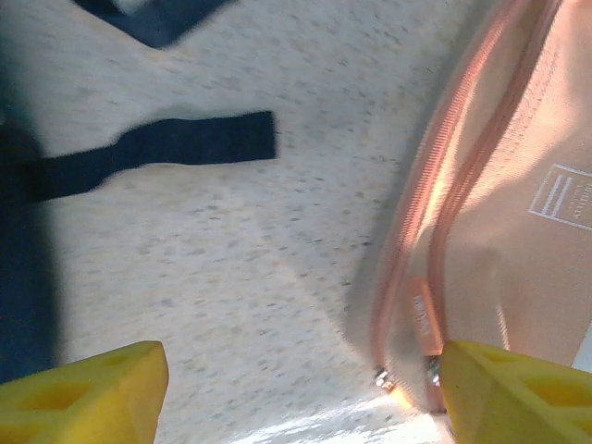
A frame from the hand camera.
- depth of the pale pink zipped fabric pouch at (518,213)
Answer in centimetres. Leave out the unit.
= 16.2
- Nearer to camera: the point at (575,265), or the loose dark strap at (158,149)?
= point at (575,265)
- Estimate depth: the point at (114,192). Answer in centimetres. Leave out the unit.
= 20.3
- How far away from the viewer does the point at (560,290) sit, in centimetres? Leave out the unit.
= 16.5
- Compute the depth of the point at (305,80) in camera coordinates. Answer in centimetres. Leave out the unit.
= 18.3
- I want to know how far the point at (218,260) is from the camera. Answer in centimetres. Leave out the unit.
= 19.4
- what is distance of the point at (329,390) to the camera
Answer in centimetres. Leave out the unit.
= 18.5
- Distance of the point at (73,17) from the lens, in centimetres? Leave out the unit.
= 20.4
